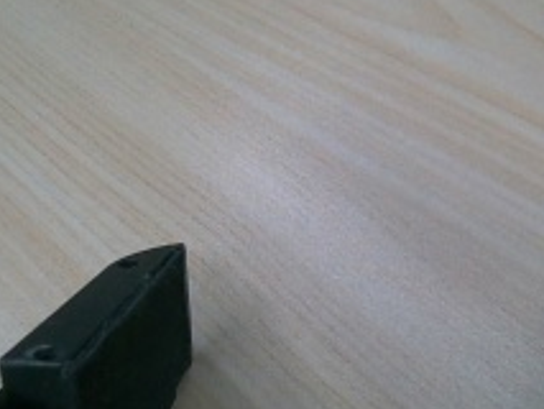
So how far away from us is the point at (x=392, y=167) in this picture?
Approx. 12 cm.
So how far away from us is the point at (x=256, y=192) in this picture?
Approx. 12 cm.
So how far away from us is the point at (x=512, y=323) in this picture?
Approx. 10 cm.
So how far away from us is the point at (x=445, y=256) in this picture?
Approx. 11 cm.
